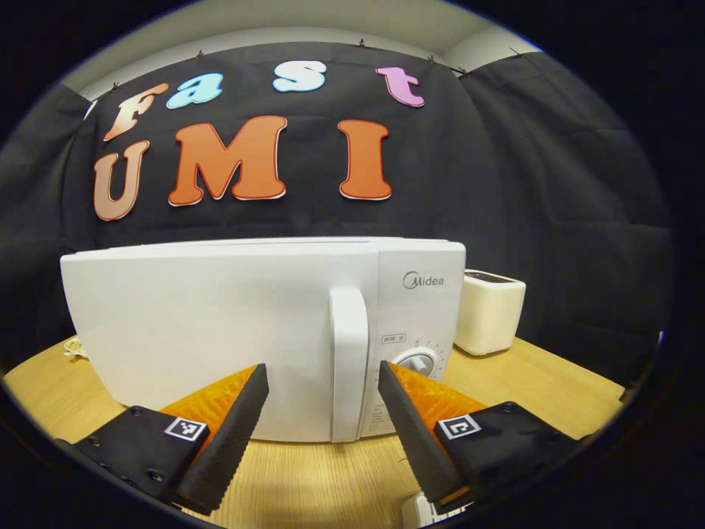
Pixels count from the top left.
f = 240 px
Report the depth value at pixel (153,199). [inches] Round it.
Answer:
approximately 20 inches
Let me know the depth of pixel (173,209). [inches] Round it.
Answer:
approximately 21 inches
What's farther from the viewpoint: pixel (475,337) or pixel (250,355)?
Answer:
pixel (475,337)
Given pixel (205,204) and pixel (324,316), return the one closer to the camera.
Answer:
pixel (324,316)
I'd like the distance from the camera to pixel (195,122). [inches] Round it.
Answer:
approximately 19 inches
